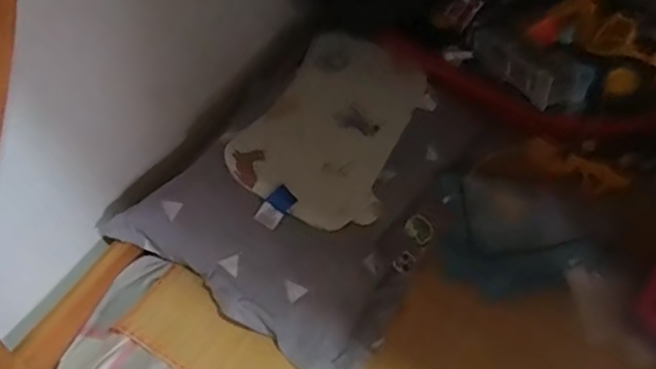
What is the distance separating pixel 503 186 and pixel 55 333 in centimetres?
81.2

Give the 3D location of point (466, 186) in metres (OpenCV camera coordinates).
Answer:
(0.258, 0.004, 1.114)

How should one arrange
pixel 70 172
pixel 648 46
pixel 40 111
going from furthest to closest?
pixel 648 46, pixel 70 172, pixel 40 111

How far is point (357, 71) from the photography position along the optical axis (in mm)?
1152

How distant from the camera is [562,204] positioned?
1.096 m

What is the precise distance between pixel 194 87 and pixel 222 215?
233 millimetres

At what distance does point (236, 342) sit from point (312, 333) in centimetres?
11.9

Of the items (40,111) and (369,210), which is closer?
(40,111)

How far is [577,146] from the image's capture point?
114.4 cm

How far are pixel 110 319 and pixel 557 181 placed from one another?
2.759ft

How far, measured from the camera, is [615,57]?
3.588 feet

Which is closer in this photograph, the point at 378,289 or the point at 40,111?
the point at 40,111

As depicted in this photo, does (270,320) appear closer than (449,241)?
Yes

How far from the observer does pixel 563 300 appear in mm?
1008

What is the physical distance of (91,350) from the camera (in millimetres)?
951

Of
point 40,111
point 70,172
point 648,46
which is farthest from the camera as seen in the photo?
point 648,46

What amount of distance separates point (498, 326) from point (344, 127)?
0.434 meters

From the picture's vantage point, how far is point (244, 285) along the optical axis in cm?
95.9

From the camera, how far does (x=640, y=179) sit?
3.596 feet

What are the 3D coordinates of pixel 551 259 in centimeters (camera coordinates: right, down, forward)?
(39.0, 13.1, 104.3)

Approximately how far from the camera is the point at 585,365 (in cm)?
95.8

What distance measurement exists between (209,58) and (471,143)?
0.519 metres

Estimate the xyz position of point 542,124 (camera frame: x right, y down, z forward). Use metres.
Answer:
(0.418, -0.116, 1.163)
